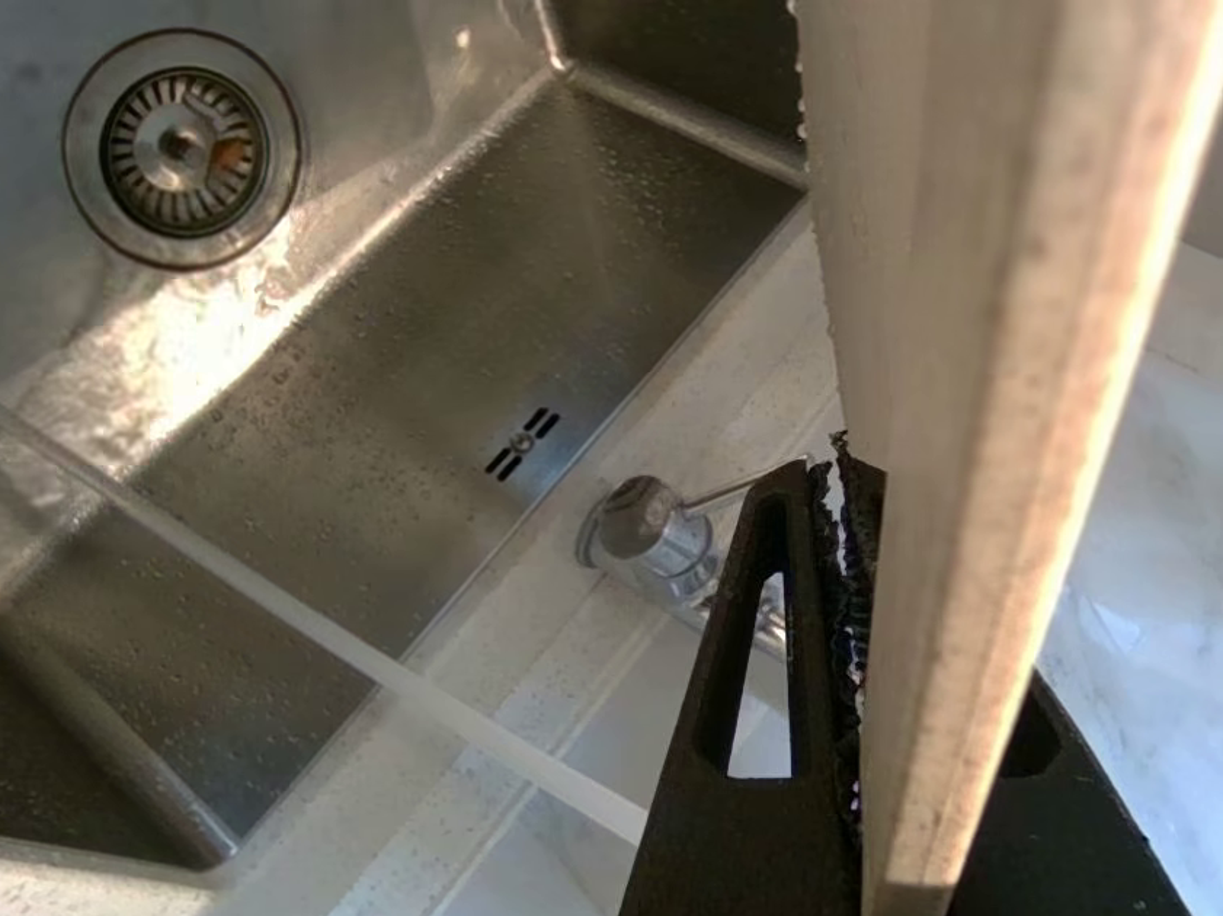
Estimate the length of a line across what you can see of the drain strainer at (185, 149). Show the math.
Actual size ≈ 11.2 cm
Opposite edges: (64, 149), (298, 149)
Size in pixels = 298 - 64 = 234 px
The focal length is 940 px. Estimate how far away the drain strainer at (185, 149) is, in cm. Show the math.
Distance from the camera = focal length · actual size / size in pixels = 940 · 11.2 / 234 = 45.0 cm
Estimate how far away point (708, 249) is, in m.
0.568
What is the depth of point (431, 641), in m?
0.472
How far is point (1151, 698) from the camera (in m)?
0.533
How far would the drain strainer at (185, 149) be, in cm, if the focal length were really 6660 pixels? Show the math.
Distance from the camera = focal length · actual size / size in pixels = 6660 · 11.2 / 234 = 318.8 cm
